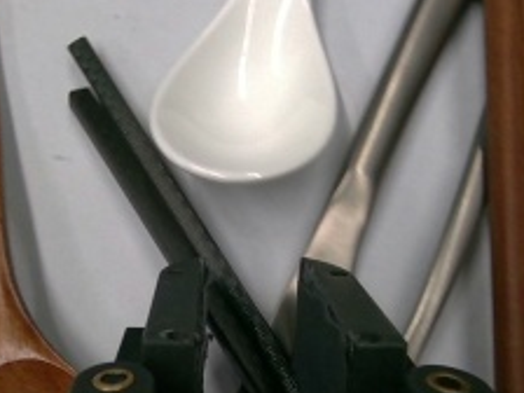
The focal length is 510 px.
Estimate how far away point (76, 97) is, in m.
0.14
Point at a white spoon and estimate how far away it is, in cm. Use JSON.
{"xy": [244, 113], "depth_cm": 12.5}
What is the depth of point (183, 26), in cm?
14.5
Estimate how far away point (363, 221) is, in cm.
11.9
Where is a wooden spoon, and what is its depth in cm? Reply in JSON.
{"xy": [19, 377], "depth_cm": 10.3}
